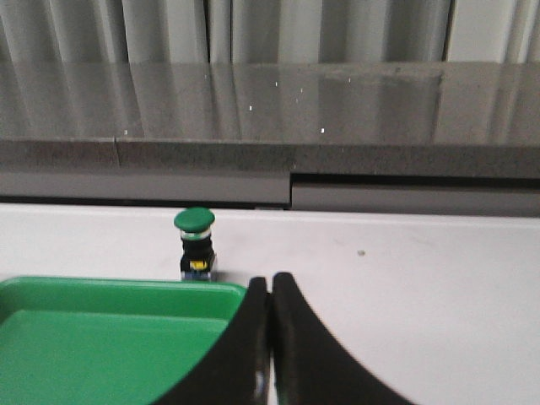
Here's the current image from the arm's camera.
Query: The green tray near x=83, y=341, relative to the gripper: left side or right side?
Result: left
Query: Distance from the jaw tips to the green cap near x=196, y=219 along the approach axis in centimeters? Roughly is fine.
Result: 25cm
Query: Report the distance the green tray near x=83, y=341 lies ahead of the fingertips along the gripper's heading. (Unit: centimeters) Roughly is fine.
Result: 19cm
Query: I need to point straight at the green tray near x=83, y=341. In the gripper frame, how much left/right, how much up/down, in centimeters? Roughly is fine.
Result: 16cm to the left, 17cm down
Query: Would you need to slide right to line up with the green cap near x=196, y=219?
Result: no
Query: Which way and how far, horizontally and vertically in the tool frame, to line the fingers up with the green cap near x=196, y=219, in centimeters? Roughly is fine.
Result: 7cm to the left, 9cm down
